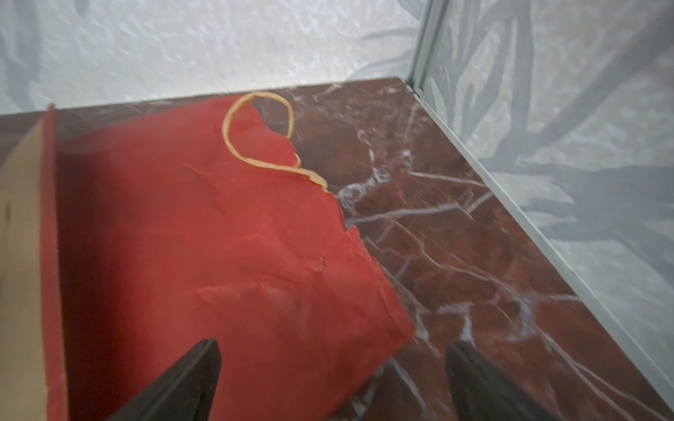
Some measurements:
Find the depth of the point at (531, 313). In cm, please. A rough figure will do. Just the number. 19
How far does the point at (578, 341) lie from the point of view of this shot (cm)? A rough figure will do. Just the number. 18
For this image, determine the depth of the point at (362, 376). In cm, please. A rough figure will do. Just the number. 15
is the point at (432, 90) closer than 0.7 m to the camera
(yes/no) Yes.
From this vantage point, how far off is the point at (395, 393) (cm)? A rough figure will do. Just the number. 15
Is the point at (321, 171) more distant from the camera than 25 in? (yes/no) No.
